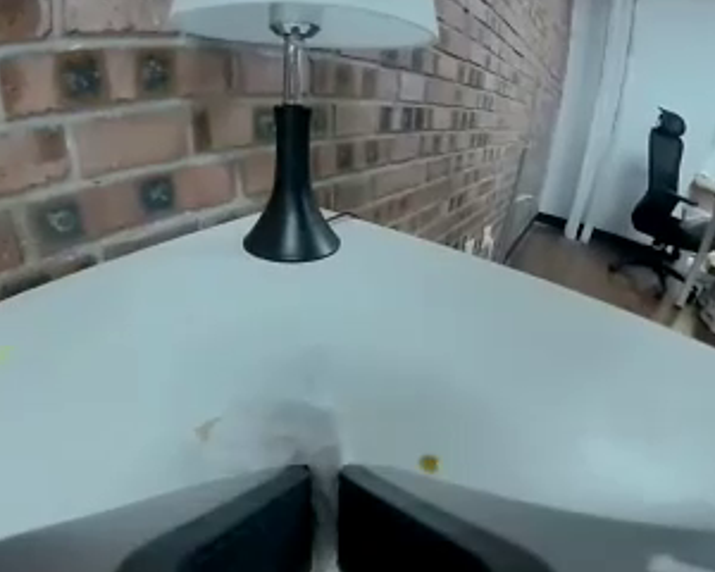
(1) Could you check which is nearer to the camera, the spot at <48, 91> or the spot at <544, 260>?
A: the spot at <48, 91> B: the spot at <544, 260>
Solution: A: the spot at <48, 91>
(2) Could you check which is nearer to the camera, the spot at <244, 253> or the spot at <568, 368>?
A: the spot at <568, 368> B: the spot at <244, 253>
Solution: A: the spot at <568, 368>
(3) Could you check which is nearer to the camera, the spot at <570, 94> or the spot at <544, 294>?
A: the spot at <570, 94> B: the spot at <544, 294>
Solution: B: the spot at <544, 294>
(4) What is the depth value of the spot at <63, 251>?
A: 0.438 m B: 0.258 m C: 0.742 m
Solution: B: 0.258 m
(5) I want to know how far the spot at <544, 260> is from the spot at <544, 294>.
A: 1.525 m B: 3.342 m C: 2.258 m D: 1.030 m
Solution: C: 2.258 m
